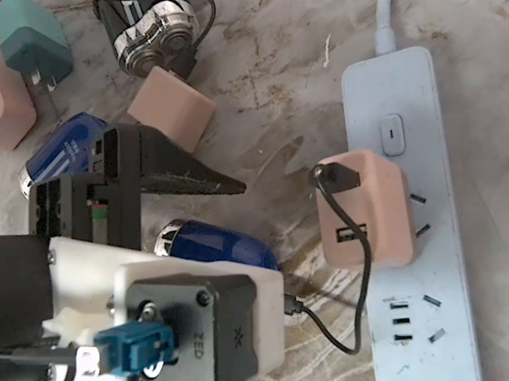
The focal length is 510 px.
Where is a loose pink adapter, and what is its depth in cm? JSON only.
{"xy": [172, 109], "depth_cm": 28.9}
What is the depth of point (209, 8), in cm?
32.2
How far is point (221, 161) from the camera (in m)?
0.304
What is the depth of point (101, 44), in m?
0.357
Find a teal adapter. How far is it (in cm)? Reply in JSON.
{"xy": [31, 38], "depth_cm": 33.2}
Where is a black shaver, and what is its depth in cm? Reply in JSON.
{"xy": [150, 13], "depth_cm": 29.7}
